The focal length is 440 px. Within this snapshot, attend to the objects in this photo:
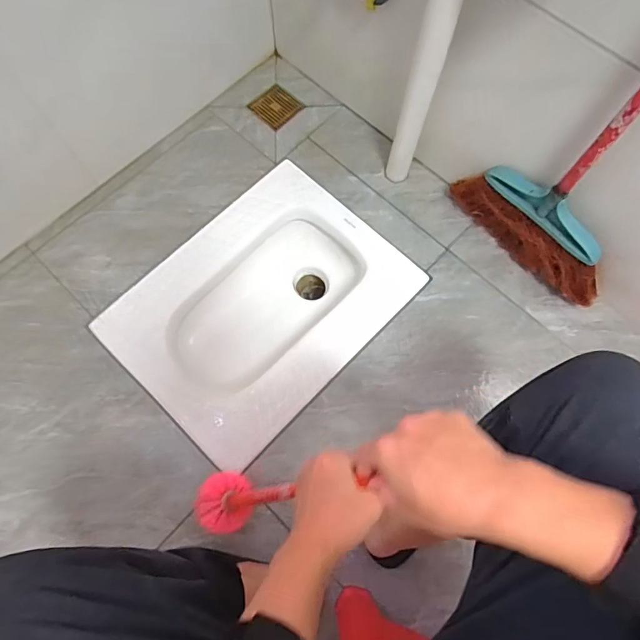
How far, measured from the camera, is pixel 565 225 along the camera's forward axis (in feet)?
2.51

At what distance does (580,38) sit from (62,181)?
0.92m

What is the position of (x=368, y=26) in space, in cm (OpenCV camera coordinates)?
(8.8, -53.1, 79.9)

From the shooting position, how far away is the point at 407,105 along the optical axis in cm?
78.4

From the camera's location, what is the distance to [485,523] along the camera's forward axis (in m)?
0.28

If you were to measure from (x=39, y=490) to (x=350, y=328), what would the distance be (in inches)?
24.66

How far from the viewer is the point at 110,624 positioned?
349 millimetres

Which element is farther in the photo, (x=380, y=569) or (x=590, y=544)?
(x=380, y=569)

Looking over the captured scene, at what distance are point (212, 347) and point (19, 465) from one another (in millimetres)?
393

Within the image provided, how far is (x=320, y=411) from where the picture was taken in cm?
80.6

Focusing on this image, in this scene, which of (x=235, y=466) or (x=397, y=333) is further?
(x=397, y=333)

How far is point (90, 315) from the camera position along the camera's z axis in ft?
2.83

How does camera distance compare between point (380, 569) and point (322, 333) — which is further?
point (322, 333)

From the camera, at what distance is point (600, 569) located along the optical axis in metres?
0.25

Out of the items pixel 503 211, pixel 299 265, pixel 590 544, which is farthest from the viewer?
pixel 299 265

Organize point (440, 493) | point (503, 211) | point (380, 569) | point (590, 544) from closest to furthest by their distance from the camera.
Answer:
point (590, 544)
point (440, 493)
point (380, 569)
point (503, 211)

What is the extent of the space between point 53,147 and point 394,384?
77.1 cm

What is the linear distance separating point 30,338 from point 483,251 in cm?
91.9

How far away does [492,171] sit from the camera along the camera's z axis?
0.82 meters

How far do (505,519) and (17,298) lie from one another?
0.94 metres

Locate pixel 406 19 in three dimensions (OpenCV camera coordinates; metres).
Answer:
(0.142, -0.493, 0.725)

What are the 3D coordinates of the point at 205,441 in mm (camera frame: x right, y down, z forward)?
(-204, 217, 789)

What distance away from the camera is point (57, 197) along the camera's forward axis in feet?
2.99
